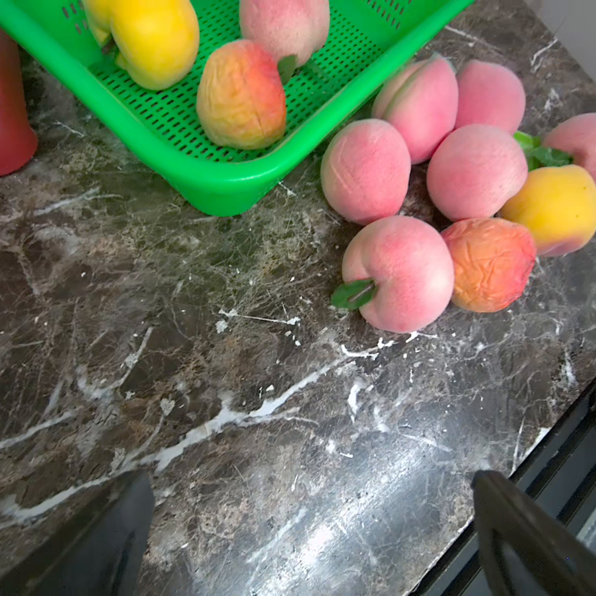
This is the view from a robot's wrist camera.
Which side of the orange-red peach seen at (242, 100), left or right in the image, would need padding to protect it from a sideways knock against the pink fuzzy peach seen at (364, 168)?
Right
If the robot visits the orange-red peach seen at (242, 100) first and then the pink fuzzy peach seen at (364, 168), which way does it travel between them, right or left?
Right
